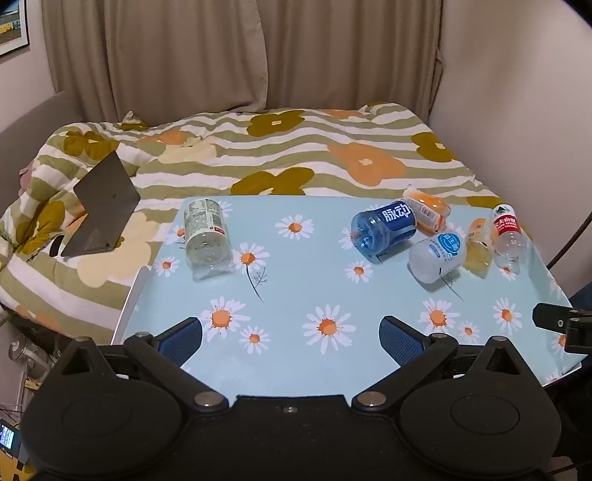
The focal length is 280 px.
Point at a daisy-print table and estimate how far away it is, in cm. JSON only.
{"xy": [296, 281], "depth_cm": 37.4}
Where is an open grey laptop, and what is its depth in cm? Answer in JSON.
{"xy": [102, 207], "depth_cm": 63.3}
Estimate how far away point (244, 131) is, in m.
1.131
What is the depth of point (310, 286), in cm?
36.9
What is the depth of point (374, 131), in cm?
112.6
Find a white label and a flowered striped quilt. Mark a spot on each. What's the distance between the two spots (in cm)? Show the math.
White label: pixel (203, 217), depth ≈ 37.1 cm
Flowered striped quilt: pixel (296, 148), depth ≈ 93.5 cm
Offset across the image ≈ 36.1 cm
Depth offset = 93.5 - 37.1 = 56.4 cm
Total distance = sqrt(offset across the image^2 + depth offset^2) = sqrt(36.1^2 + 56.4^2) = 67.0 cm
